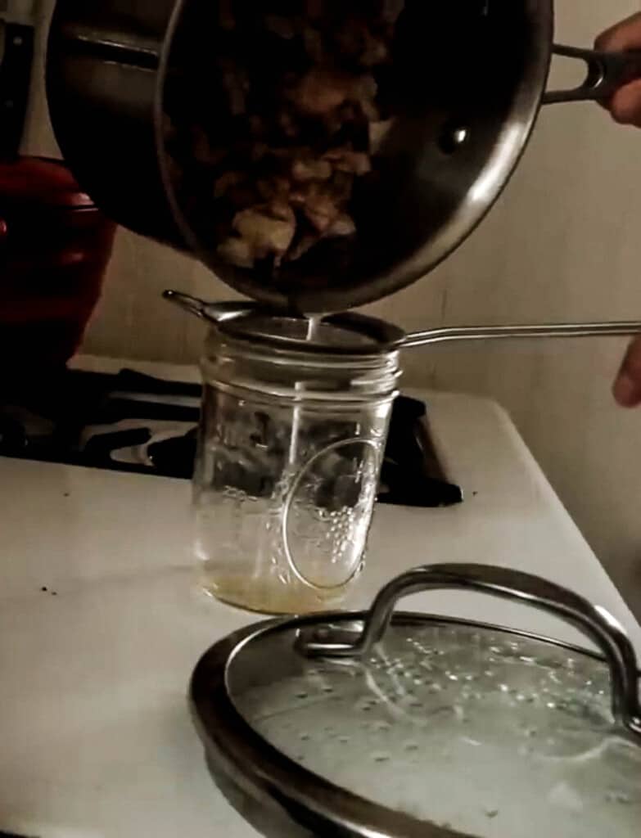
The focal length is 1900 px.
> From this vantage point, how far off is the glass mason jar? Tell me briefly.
Depth: 0.791 metres.
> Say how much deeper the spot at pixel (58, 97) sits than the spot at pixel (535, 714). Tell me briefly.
The spot at pixel (58, 97) sits 0.181 metres further back.
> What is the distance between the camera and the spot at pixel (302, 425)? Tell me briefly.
The depth is 0.785 metres.
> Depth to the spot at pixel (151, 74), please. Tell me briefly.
Its depth is about 0.753 metres.
